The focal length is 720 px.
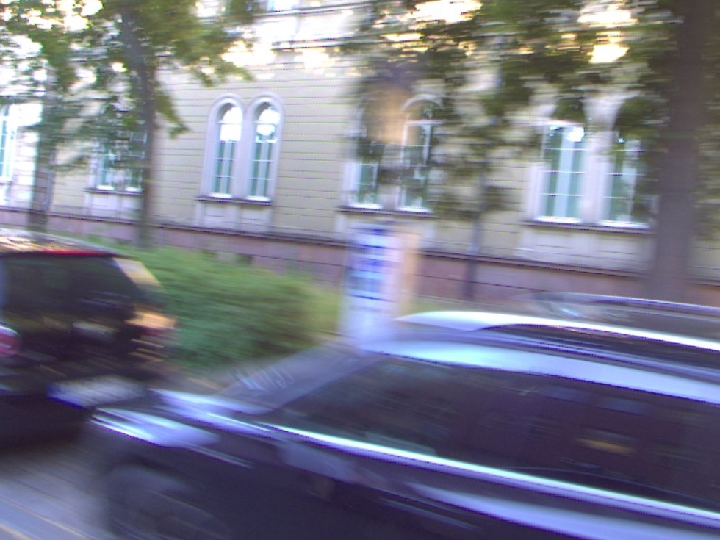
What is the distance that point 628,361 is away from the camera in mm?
2233

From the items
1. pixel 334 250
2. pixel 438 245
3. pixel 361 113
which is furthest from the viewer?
pixel 334 250

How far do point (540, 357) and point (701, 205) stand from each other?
169 inches

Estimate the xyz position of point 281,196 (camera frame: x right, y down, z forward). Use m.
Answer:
(-2.54, -2.34, 24.57)

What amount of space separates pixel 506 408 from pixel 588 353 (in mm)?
1676

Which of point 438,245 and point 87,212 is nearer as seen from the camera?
point 438,245

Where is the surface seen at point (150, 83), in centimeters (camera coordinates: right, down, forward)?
(-275, -239, 1009)

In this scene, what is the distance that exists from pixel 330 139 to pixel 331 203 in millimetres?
1991

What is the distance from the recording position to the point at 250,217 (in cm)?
2527

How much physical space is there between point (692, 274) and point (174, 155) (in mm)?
24104

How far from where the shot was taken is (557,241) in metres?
18.9

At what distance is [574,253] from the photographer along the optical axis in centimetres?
1857

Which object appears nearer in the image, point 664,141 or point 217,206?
point 664,141

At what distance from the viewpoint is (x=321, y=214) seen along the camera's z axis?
926 inches

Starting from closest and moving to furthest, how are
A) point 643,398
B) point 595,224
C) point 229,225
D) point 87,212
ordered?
point 643,398 → point 595,224 → point 229,225 → point 87,212

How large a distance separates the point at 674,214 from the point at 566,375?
13.3 feet

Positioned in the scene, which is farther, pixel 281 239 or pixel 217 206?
pixel 217 206

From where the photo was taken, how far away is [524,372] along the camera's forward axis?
93.4 inches

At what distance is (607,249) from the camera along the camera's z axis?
1812 cm

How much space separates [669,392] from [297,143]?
22.7 meters

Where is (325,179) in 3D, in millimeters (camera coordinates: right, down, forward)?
(-1037, -2778, 23521)

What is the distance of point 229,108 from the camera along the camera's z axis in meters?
26.5

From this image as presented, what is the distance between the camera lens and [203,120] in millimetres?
26854
